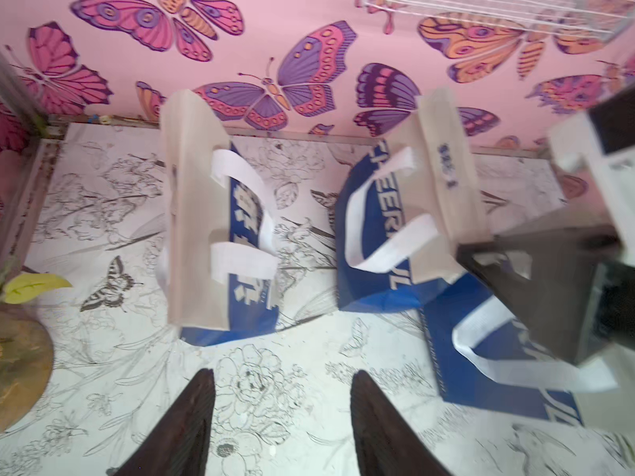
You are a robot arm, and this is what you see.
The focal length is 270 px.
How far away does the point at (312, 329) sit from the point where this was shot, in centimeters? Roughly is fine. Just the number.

45

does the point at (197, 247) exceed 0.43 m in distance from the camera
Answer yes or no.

No

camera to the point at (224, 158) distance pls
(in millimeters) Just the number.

246

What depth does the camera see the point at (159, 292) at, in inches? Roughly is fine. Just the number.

16

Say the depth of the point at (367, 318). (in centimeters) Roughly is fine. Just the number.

49

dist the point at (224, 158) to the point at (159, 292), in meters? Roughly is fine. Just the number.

0.28

